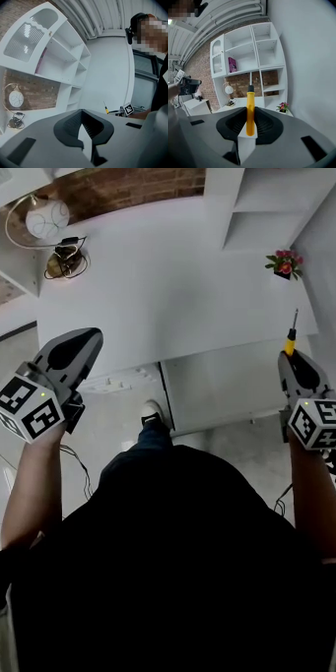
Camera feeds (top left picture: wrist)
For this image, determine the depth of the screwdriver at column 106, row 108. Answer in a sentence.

It's 35.8 cm away.

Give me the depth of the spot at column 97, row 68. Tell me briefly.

99.5 cm or so.

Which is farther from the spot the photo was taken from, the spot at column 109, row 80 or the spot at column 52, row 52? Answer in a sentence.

The spot at column 109, row 80 is the more distant one.

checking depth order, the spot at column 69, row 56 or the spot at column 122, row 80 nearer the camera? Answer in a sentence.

That would be the spot at column 69, row 56.

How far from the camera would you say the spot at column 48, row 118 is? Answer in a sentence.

The spot at column 48, row 118 sits about 5.5 cm away.

